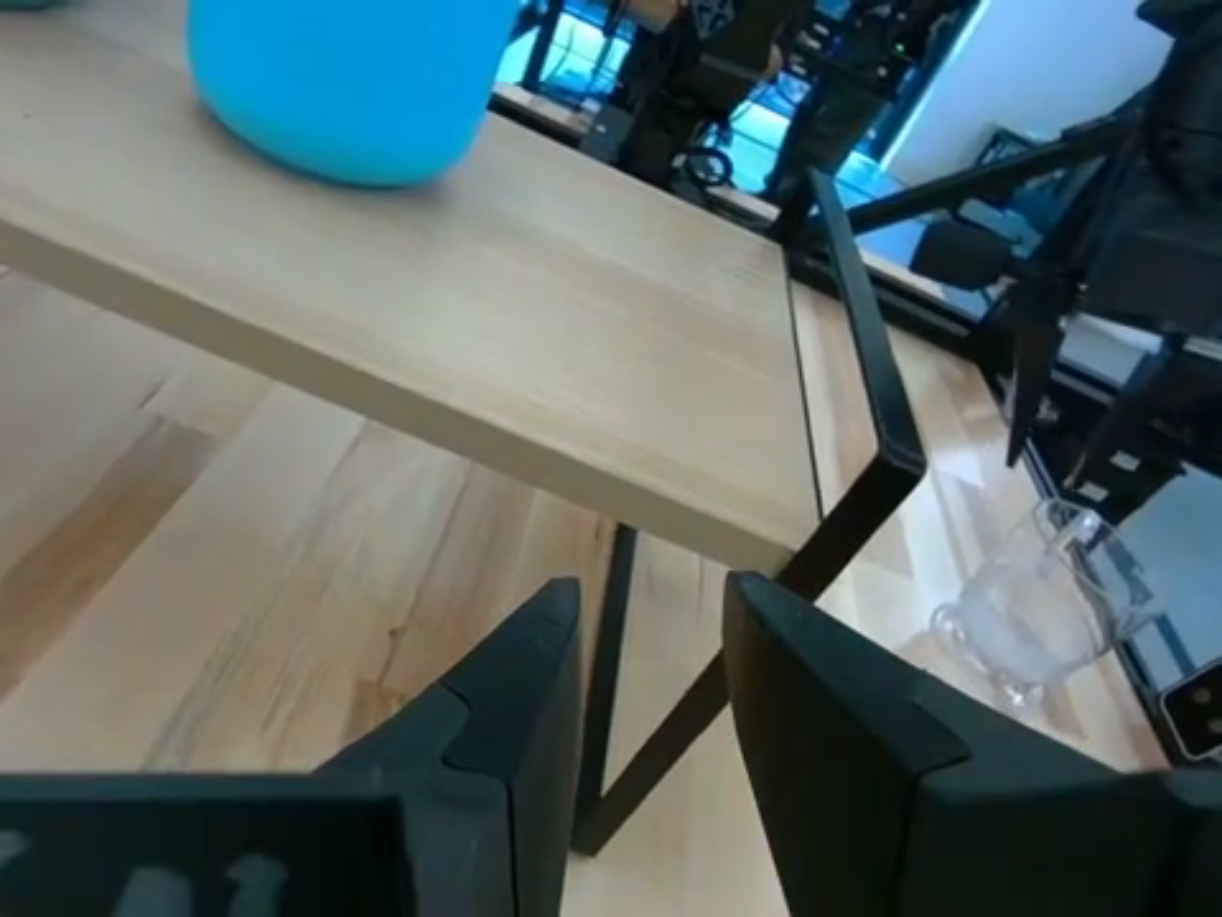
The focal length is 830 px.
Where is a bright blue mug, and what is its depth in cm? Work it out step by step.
Position in the image: (347, 80)
Edge pixels: (199, 92), (487, 92)
Apparent span = 487 - 199 = 288 px
True span: about 7.9 cm
Distance from the camera = focal length * true span / apparent span = 830 * 7.9 / 288 = 22.8 cm
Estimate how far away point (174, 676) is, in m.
0.266
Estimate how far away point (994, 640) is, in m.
0.451
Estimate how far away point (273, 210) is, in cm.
21.1
